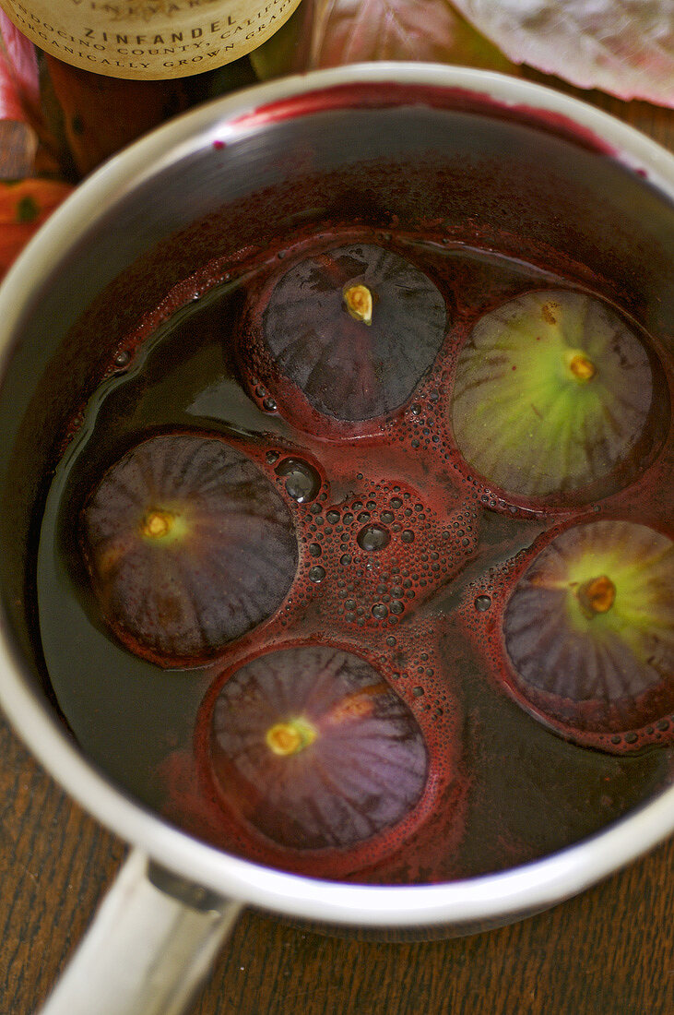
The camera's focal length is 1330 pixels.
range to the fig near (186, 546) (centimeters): 26.2
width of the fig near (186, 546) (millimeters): 46
